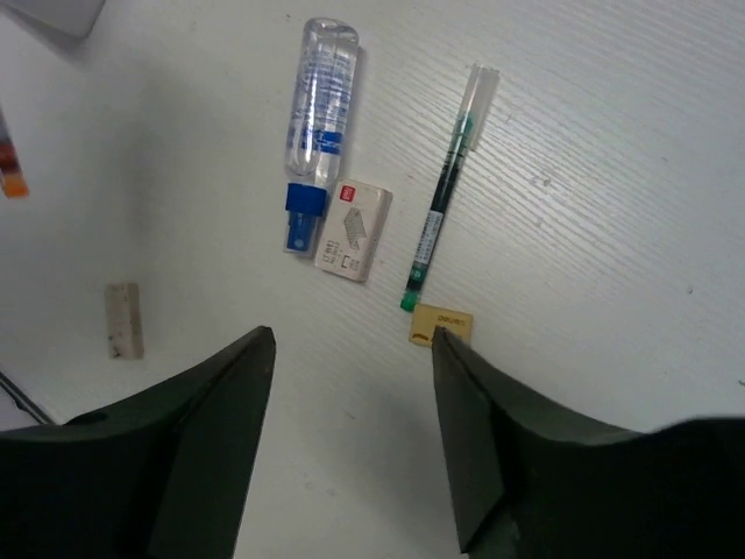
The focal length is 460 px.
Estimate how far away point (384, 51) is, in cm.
26.6
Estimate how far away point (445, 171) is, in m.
0.255
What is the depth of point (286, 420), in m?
0.294
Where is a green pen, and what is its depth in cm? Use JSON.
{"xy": [444, 198], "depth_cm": 25.6}
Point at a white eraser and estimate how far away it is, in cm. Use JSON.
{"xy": [122, 322], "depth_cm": 31.3}
